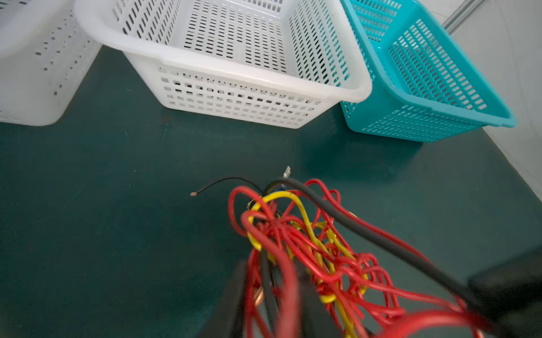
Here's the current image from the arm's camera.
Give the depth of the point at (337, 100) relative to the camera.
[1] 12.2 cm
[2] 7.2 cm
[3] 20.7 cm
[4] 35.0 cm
[3]
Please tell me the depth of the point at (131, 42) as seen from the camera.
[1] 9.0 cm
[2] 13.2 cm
[2]
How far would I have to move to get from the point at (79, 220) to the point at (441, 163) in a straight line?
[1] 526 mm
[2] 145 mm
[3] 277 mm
[1]
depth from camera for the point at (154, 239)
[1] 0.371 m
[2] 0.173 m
[2]
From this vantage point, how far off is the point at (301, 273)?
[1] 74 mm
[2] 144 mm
[1]
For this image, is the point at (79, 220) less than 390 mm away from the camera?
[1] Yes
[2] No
[1]
